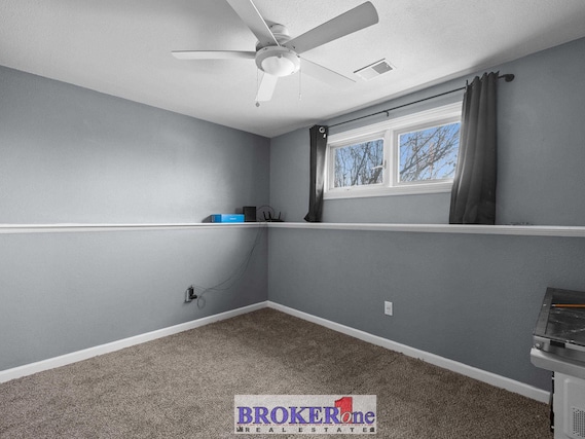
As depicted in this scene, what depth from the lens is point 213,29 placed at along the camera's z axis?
1715 mm

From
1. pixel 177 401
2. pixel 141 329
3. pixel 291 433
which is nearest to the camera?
pixel 291 433

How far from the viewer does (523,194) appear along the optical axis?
1884 millimetres

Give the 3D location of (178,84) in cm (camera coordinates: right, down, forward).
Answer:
(-94, -112, 245)

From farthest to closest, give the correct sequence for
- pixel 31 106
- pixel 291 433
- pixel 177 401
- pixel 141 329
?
1. pixel 141 329
2. pixel 31 106
3. pixel 177 401
4. pixel 291 433

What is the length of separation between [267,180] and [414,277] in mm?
2327

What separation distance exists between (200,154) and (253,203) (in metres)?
0.89

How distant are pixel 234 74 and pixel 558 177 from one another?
91.9 inches

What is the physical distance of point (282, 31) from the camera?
65.9 inches

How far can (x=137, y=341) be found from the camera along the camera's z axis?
2.75 metres

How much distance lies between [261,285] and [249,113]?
2.09 meters

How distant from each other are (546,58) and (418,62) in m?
0.79

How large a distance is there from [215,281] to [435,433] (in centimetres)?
248

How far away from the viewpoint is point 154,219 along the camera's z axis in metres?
2.96

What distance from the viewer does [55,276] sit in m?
2.35

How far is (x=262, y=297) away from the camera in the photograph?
12.4 ft

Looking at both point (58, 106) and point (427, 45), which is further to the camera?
point (58, 106)

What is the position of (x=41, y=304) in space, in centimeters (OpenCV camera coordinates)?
(-191, 65, 230)

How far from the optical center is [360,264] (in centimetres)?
275

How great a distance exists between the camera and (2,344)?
7.04 feet

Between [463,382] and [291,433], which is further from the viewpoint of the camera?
[463,382]

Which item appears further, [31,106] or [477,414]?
[31,106]

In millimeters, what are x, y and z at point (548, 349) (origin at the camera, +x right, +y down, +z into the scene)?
(890, 450, 963)
